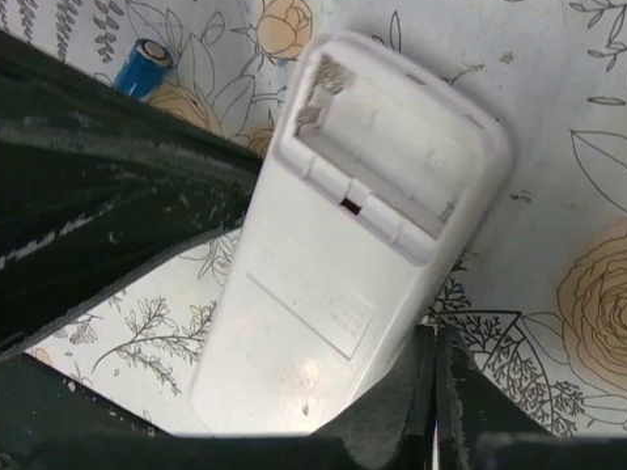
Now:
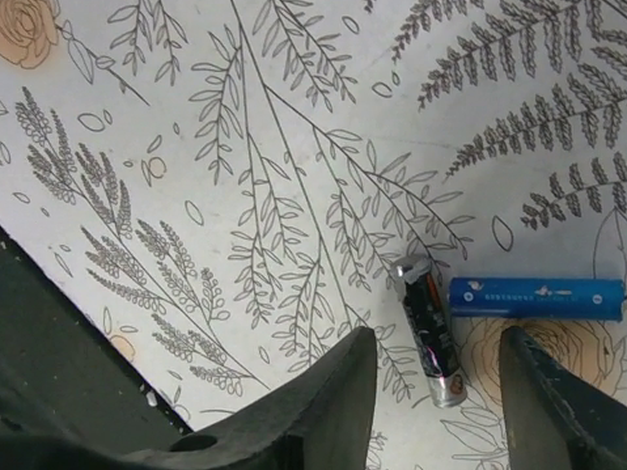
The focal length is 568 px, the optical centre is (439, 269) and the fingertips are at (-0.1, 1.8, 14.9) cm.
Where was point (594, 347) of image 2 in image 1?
[185, 103]
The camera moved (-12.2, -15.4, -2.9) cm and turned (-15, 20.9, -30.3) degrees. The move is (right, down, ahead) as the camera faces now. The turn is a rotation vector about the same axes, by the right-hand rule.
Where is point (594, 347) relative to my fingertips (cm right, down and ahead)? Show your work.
Same point in image 1: (185, 103)
Lens distortion: small
Corrected for the turn = (185, 103) rotated by (15, -20.9, 30.3) degrees = (44, -379)
Disparity in y = -379 − 347 = -726 px
Pixels from centre = -379 − 269 = -648 px
Depth = (focal length × move down − pixels from centre × move ahead) ÷ disparity = (568 × (-15.4) − (-648) × (-2.9)) ÷ (-726) = (-8747.2 − 1879.2) ÷ (-726) = -10626.4 ÷ (-726) = 14.6 cm
Right of the camera = (x − centre x) × depth ÷ focal length = (594 − 439) × 14.6 ÷ 568 = 4.0 cm
Down from the camera = (y − centre y) × depth ÷ focal length = (347 − 269) × 14.6 ÷ 568 = 2.0 cm
Offset = (right, down, depth) − fingertips = (4.0, 2.0, 14.6) − (-0.1, 1.8, 14.9) = (4.1, 0.2, -0.3) cm
Is that point where the fingertips would close? maybe
